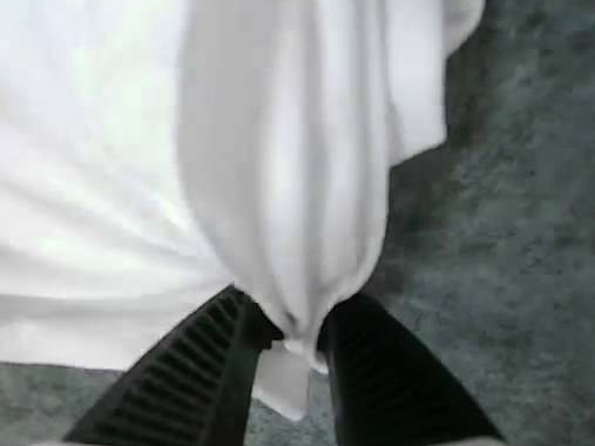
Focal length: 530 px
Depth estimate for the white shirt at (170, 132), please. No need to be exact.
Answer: 11 centimeters.
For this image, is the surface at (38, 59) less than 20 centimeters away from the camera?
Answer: Yes.
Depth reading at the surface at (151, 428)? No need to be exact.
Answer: 8 centimeters.
